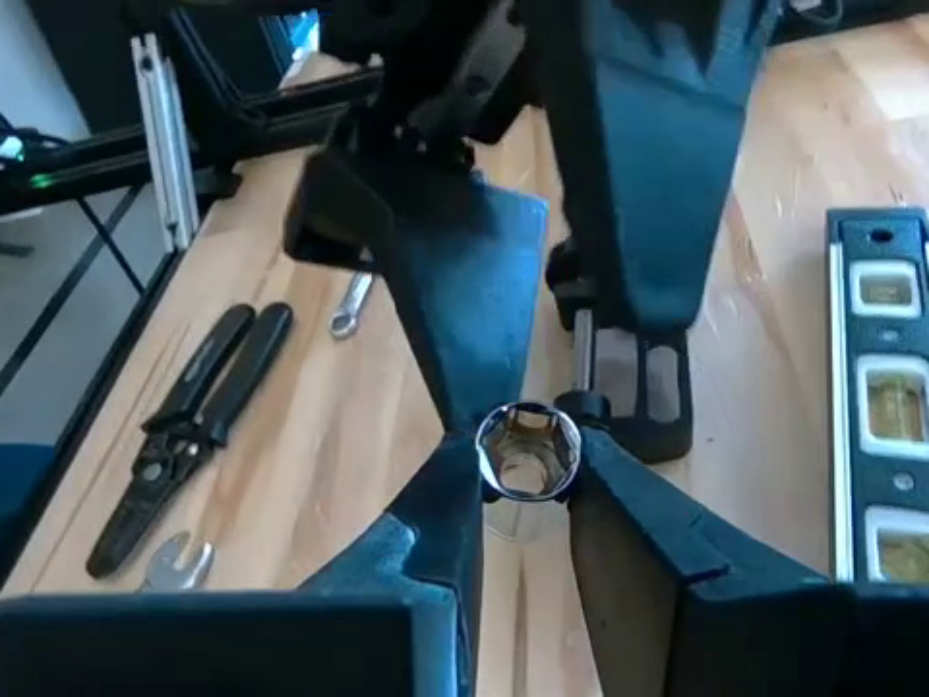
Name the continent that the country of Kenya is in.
Kenya is in Africa.

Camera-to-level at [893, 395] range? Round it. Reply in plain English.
It's about 0.22 metres away.

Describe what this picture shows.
Dark gripper fingers hold a shiny metal socket above a wooden workbench with hand tools on it, including a level and a black-handled plier-like tool, while another dark gripper is visible in front.

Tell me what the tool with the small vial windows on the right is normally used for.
Checking that surfaces are level or plumb.

